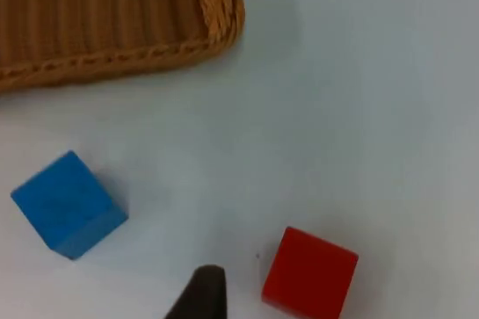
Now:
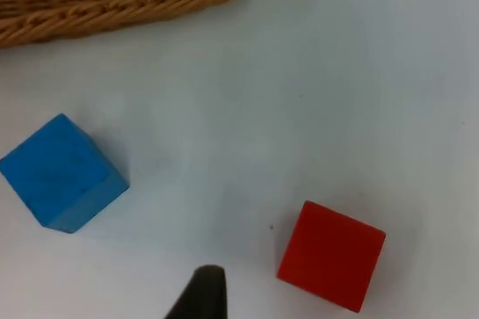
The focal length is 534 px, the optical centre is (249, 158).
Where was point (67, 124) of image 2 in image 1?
[75, 160]
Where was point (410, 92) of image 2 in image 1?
[380, 135]
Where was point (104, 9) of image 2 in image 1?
[109, 58]
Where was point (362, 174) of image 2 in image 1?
[338, 207]
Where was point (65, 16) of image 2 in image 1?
[75, 63]
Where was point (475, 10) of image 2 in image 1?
[435, 65]
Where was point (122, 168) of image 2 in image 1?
[122, 201]
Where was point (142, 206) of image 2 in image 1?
[140, 236]
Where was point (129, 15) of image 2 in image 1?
[134, 65]
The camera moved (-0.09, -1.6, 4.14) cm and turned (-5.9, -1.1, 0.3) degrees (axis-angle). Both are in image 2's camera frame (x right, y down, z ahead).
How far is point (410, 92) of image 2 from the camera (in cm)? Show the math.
Same point in image 1: (380, 135)
Lens distortion: small
Without the rotation = (380, 135) rotated by (5.9, 1.1, -0.3) degrees = (392, 78)
Parallax in x = 392 - 410 = -18 px
Pixels from centre = 392 - 249 = 143 px
Depth = (focal length * move right - pixels from centre * move ahead) / parallax = (534 * (-0.09) - 143 * 4.14) / (-18) = (-48.06 - 592.02) / (-18) = -640.08 / (-18) = 35.6 cm
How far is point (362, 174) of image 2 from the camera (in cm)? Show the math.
Same point in image 1: (338, 207)
Lens distortion: small
Without the rotation = (338, 207) rotated by (5.9, 1.1, -0.3) degrees = (348, 151)
Parallax in y = 151 - 174 = -23 px
Pixels from centre = 151 - 158 = -7 px
Depth = (focal length * move down - pixels from centre * move ahead) / parallax = (534 * (-1.6) - (-7) * 4.14) / (-23) = (-854.4 - (-28.98)) / (-23) = -825.42 / (-23) = 35.9 cm
